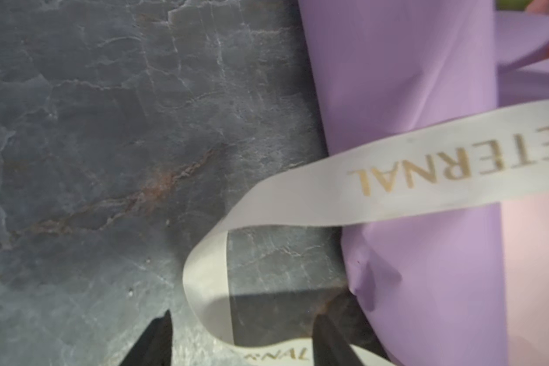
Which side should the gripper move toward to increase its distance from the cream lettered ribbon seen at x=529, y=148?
left
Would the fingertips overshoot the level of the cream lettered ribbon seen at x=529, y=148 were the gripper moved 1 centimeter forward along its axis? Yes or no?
no
